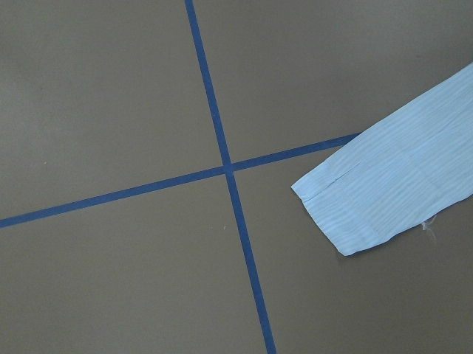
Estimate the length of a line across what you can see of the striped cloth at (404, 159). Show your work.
Real size ~ 12.1 cm
Endpoints: (380, 122), (438, 212)
Size in the image = sqrt((438 - 380)**2 + (212 - 122)**2) = 107 px
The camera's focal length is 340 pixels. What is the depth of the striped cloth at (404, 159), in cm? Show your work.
Depth = focal length * real size / size in the image = 340 * 12.1 / 107 = 38.4 cm
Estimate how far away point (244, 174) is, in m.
0.407
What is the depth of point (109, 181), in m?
0.415
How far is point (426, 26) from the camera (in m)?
0.421
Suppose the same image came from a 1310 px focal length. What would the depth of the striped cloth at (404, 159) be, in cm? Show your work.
Depth = focal length * real size / size in the image = 1310 * 12.1 / 107 = 148.1 cm
